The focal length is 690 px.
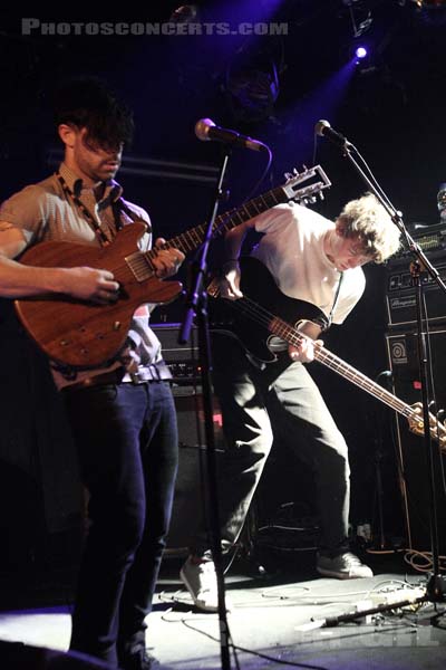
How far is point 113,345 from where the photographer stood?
2367mm

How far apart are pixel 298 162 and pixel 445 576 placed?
11.7ft

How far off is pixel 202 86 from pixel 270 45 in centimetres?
65

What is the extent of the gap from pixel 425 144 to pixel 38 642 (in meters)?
4.51

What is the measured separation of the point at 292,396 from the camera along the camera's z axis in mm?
4078

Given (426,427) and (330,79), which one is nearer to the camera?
(426,427)

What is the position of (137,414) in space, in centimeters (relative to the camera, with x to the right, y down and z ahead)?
(-30, 28, 242)

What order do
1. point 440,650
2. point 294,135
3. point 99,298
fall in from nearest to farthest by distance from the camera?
point 99,298 < point 440,650 < point 294,135

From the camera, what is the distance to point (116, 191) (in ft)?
8.61

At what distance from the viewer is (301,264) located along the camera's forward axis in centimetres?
401

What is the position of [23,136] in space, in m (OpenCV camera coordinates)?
(-1.43, -1.42, 4.98)

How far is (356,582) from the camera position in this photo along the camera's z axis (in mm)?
4059

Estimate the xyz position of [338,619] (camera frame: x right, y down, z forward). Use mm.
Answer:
(526, 1293, 3154)

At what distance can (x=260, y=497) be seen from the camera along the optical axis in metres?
4.88

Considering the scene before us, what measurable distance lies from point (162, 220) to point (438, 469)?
2.97 meters

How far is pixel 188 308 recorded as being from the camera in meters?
2.17

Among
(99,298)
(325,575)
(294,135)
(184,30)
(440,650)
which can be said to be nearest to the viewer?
(99,298)

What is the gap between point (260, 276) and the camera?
402cm

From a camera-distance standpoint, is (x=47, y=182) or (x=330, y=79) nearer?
(x=47, y=182)

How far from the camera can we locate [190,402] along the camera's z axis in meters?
4.52

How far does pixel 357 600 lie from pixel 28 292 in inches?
97.2

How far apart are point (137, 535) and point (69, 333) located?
2.36 feet

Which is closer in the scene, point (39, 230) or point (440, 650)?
point (39, 230)
